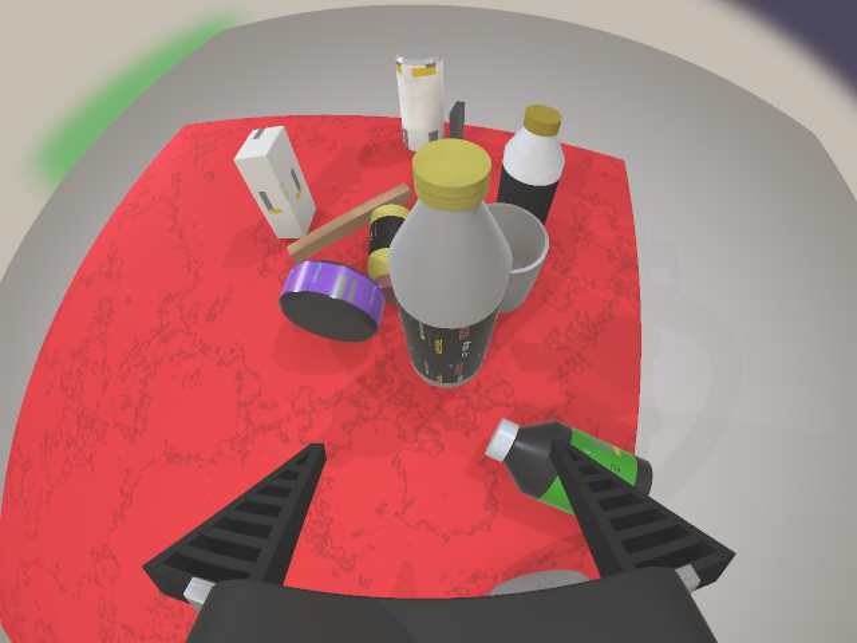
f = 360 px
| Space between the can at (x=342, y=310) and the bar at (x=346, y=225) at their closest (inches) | 2.2 |
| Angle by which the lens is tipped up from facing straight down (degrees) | 25 |
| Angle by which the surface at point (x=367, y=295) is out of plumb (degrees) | 32 |
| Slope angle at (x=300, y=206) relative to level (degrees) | 90 |
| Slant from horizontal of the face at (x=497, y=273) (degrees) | 65 |
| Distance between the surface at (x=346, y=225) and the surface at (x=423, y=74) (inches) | 7.4 |
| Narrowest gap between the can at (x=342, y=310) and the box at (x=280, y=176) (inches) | 3.4 |
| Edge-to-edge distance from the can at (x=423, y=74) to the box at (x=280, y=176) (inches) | 5.6 |
